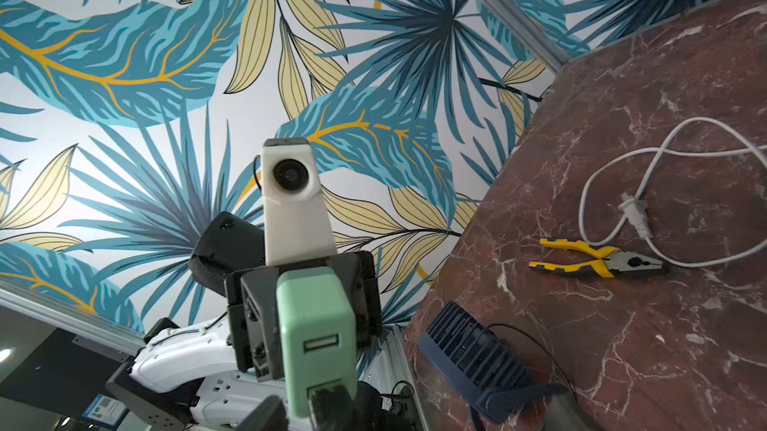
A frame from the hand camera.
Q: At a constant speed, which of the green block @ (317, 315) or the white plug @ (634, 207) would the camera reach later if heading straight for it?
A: the white plug
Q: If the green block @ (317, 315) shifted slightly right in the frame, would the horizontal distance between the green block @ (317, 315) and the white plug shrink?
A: yes
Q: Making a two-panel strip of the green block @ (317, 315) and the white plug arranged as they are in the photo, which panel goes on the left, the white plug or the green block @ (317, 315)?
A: the green block
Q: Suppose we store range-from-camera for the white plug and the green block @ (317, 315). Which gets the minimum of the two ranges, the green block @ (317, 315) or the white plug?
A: the green block
